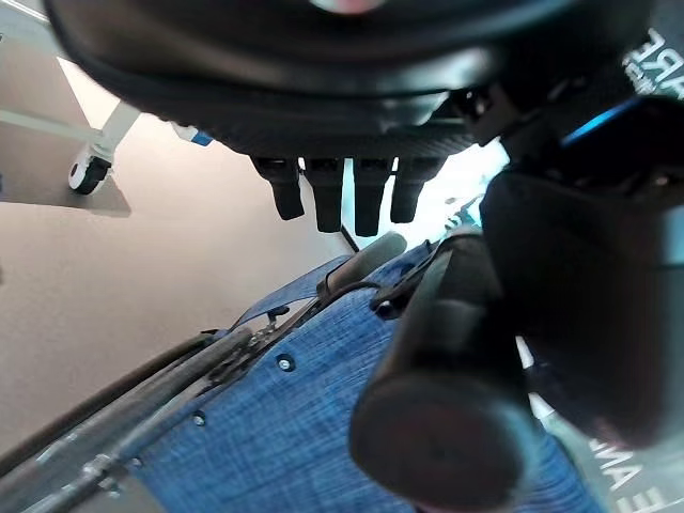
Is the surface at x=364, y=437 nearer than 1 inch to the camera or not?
no
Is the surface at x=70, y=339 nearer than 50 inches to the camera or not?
yes
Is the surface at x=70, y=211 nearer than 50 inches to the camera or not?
yes
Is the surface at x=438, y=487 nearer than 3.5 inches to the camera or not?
yes
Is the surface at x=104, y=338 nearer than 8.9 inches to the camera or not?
no
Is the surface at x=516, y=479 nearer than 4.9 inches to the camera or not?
yes
